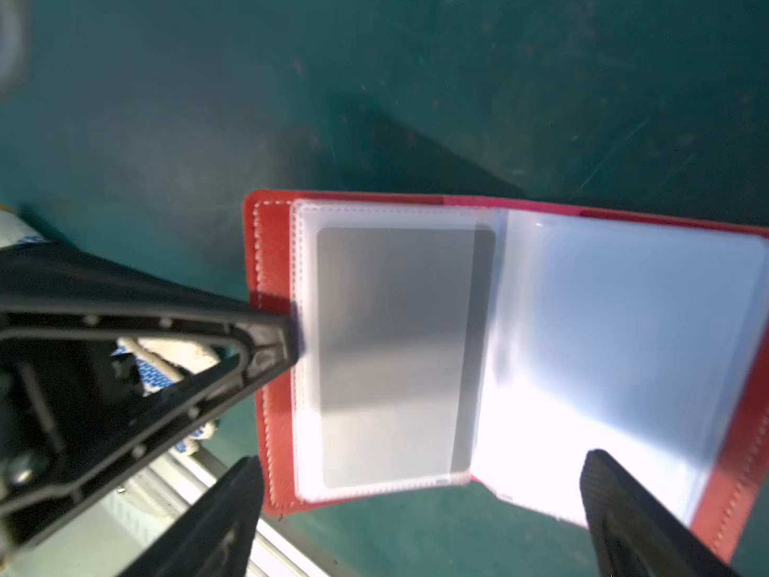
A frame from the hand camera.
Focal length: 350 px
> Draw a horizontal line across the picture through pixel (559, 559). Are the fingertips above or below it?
above
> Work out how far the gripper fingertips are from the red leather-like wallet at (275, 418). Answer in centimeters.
about 4.9 centimeters
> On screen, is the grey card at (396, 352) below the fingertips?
no
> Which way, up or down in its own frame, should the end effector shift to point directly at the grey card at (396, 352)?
up
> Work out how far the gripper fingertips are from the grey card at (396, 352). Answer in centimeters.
about 3.5 centimeters
